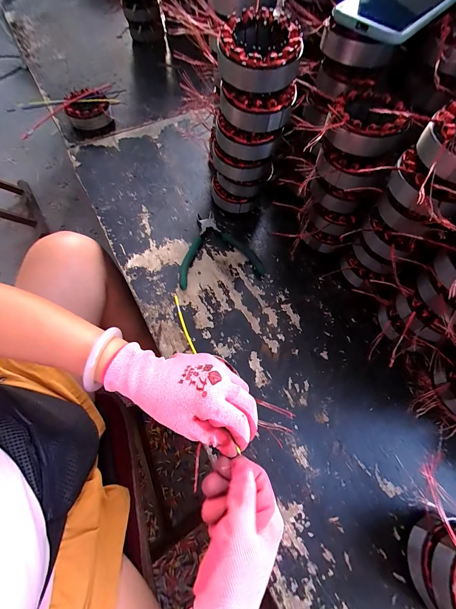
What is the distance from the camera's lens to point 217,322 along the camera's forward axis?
37.8 centimetres

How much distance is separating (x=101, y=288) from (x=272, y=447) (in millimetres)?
355

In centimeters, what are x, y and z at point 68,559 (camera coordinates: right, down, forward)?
(-17.5, 28.0, 29.4)

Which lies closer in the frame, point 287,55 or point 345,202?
point 287,55

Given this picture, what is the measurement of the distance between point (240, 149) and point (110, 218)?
0.248 metres

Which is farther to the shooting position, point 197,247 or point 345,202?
point 197,247

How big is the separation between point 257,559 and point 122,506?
30.4 centimetres

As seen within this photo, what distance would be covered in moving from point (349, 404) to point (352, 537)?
134 millimetres

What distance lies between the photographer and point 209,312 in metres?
0.384

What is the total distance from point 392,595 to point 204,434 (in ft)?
0.802

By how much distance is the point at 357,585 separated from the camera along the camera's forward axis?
264 mm

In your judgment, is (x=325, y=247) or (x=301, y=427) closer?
(x=301, y=427)

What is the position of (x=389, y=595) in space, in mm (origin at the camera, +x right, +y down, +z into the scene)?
(159, 286, 262)

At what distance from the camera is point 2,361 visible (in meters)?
0.375

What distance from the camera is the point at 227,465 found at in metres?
0.251

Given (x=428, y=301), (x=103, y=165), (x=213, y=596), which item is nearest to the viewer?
(x=213, y=596)

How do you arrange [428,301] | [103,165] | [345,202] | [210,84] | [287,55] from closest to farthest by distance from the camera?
1. [287,55]
2. [428,301]
3. [345,202]
4. [210,84]
5. [103,165]

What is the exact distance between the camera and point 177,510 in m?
0.769

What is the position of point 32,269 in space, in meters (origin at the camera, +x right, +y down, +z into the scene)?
(-0.298, -0.054, 0.405)

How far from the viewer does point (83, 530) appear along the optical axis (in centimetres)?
31.3

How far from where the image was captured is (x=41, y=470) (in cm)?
30.1

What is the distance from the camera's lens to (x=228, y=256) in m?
0.428

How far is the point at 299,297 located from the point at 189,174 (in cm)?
31.8
